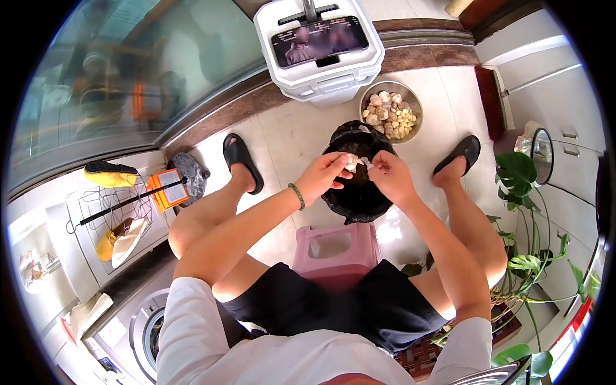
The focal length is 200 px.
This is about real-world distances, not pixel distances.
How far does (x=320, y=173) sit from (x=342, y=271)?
1.035 ft

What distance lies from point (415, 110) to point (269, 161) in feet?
2.04

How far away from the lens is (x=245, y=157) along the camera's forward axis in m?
0.79

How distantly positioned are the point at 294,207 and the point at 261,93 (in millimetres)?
578

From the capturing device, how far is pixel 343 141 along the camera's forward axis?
2.253 ft

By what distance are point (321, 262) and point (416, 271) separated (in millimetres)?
535

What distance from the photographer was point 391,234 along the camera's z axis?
44.03 inches

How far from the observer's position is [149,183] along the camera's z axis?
0.72 metres

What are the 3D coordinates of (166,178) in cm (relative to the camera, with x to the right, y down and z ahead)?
(-66.2, -9.9, 72.8)

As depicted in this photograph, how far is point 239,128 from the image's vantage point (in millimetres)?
784

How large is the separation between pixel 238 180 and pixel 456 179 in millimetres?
809

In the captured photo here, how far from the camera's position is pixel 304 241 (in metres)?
0.75

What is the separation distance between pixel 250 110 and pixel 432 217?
2.460ft

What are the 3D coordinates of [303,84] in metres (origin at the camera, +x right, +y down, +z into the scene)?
(-0.011, -0.191, 0.287)

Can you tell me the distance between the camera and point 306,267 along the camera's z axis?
23.88 inches

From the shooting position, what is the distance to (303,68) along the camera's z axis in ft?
0.93

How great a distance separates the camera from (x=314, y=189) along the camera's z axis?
0.36m

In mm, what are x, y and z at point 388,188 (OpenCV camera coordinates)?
(146, -21, 347)
